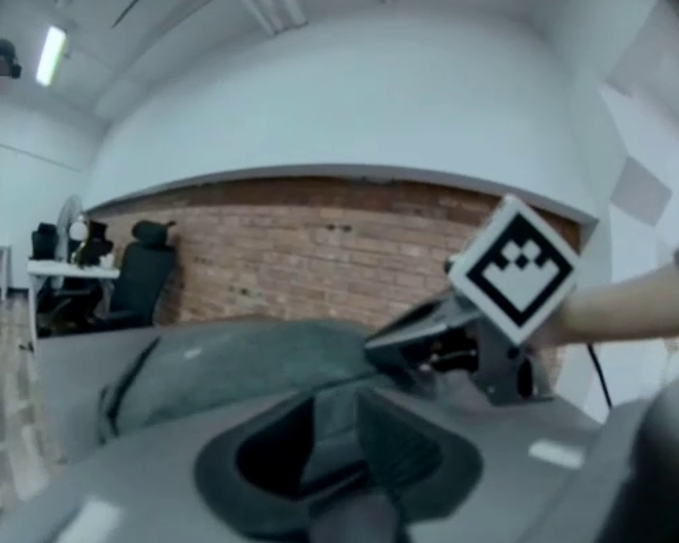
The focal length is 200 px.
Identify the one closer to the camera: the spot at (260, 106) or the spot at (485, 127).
The spot at (485, 127).
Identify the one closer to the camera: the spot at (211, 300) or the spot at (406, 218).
The spot at (406, 218).
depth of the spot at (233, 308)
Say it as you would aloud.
Nine hundred thirty-nine millimetres.
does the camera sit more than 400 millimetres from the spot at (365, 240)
Yes.
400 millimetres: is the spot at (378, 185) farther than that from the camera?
Yes.
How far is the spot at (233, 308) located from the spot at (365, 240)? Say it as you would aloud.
Seven hundred twelve millimetres.
